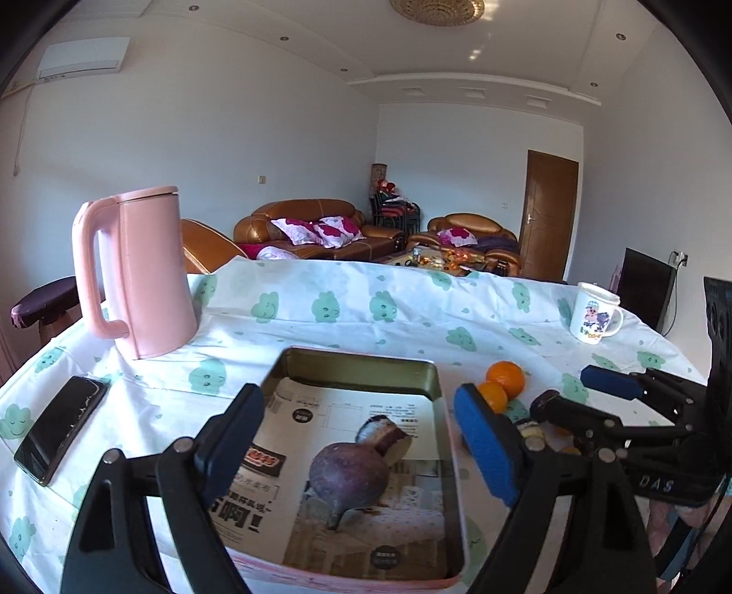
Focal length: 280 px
Q1. distance camera the paper-lined metal tray at pixel (x=361, y=365)
Report lengths in metres.
A1. 0.271 m

Q2. distance camera the white cartoon mug at pixel (x=594, y=313)
Report lengths in metres.
A2. 0.374 m

Q3. distance camera the whole purple mangosteen at pixel (x=348, y=473)
Report lengths in metres.
A3. 0.144 m

Q4. distance camera the pink kettle at pixel (x=137, y=273)
Report lengths in metres.
A4. 0.259 m

Q5. distance camera the point at (x=375, y=437)
Report lengths in metres.
A5. 0.184 m

Q6. distance camera the point at (x=381, y=112)
Report lengths in metres.
A6. 4.084 m

